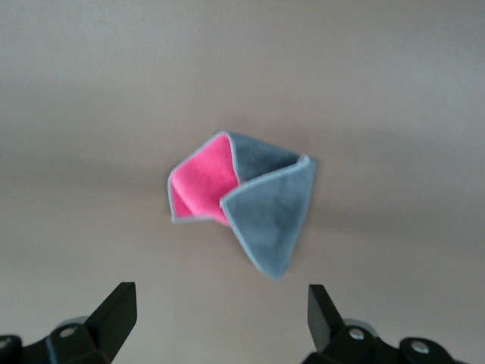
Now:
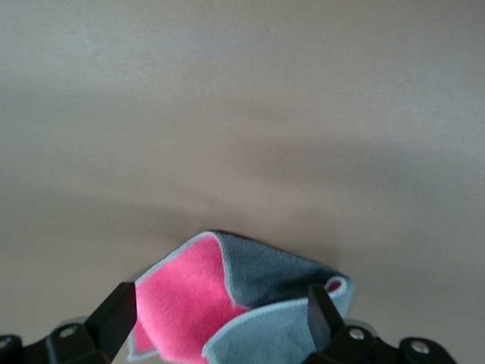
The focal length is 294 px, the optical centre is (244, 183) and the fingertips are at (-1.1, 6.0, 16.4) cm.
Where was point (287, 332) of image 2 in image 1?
[274, 198]
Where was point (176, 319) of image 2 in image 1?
[202, 190]
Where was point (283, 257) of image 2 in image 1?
[270, 147]
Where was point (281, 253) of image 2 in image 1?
[269, 145]
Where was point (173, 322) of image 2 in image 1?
[200, 192]
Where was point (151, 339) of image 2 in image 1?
[186, 204]
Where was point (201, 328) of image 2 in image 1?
[218, 196]
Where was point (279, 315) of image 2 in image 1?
[268, 185]
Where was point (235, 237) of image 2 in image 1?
[239, 135]
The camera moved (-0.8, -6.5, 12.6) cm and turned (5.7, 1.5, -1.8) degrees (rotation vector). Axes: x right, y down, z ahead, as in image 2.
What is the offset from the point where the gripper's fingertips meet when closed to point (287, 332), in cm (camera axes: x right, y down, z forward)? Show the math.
Same point in image 1: (274, 198)
Lens distortion: small
Without the rotation = (274, 198) rotated by (-5.7, -1.5, 1.8) degrees = (266, 228)
Disparity in y = 228 − 332 = -104 px
Pixels from centre = 228 − 183 = 45 px
Depth = (focal length × move down − pixels from centre × move ahead) ÷ disparity = (294 × (-6.5) − 45 × 12.6) ÷ (-104) = (-1911 − 567) ÷ (-104) = -2478 ÷ (-104) = 23.8 cm
Right of the camera = (x − centre x) × depth ÷ focal length = (287 − 244) × 23.8 ÷ 294 = 3.5 cm
Down from the camera = (y − centre y) × depth ÷ focal length = (332 − 183) × 23.8 ÷ 294 = 12.1 cm
From the fingertips = (right, down, depth) − fingertips = (3.5, 12.1, 23.8) − (-1.1, 6.0, 16.4) = (4.6, 6.1, 7.4) cm
Between the fingers? no
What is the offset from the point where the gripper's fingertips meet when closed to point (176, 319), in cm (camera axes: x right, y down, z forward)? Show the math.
Same point in image 1: (202, 190)
Lens distortion: small
Without the rotation = (202, 190) rotated by (-5.7, -1.5, 1.8) degrees = (193, 218)
Disparity in y = 218 − 319 = -101 px
Pixels from centre = 218 − 183 = 35 px
Depth = (focal length × move down − pixels from centre × move ahead) ÷ disparity = (294 × (-6.5) − 35 × 12.6) ÷ (-101) = (-1911 − 441) ÷ (-101) = -2352 ÷ (-101) = 23.3 cm
Right of the camera = (x − centre x) × depth ÷ focal length = (176 − 244) × 23.3 ÷ 294 = -5.4 cm
Down from the camera = (y − centre y) × depth ÷ focal length = (319 − 183) × 23.3 ÷ 294 = 10.8 cm
From the fingertips = (right, down, depth) − fingertips = (-5.4, 10.8, 23.3) − (-1.1, 6.0, 16.4) = (-4.3, 4.8, 6.9) cm
Between the fingers? no
